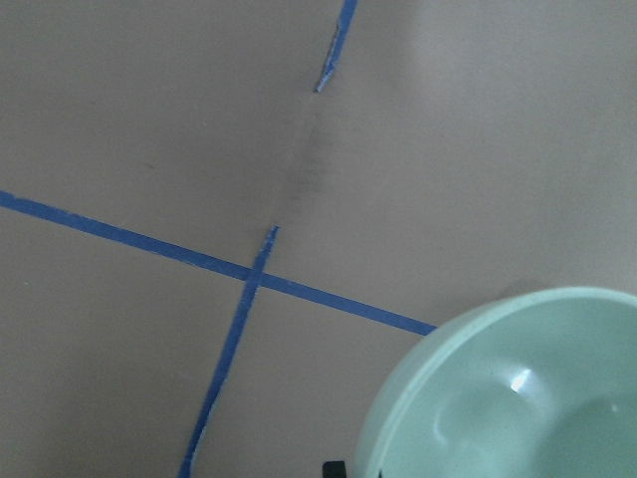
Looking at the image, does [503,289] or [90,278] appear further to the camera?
[503,289]

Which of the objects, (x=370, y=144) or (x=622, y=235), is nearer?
(x=370, y=144)

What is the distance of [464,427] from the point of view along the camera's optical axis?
0.19 m

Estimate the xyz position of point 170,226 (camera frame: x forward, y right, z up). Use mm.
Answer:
(327, -105, 11)

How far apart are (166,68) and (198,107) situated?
0.112ft

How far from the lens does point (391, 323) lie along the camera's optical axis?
36.2cm

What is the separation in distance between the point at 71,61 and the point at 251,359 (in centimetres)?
24.2

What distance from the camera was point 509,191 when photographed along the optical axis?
1.261 feet

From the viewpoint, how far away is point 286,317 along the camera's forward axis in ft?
1.13

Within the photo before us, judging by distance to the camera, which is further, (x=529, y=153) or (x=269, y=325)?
(x=529, y=153)

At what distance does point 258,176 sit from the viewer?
340 millimetres

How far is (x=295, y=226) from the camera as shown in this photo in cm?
34.6

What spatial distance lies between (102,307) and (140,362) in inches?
1.85

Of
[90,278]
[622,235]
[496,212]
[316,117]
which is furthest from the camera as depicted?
[622,235]

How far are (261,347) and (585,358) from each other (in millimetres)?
218

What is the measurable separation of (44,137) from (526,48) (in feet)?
1.24

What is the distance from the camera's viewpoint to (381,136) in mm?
360

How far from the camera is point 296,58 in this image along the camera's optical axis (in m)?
0.35

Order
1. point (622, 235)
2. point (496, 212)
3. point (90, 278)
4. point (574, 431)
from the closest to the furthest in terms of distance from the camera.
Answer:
point (574, 431) < point (90, 278) < point (496, 212) < point (622, 235)

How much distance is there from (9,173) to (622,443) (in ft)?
1.21

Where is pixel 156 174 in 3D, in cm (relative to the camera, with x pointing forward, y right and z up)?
(32.5, -11.4, 4.7)

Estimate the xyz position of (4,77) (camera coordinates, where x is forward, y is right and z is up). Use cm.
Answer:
(30.5, -20.9, 10.9)

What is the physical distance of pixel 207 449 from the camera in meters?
0.33
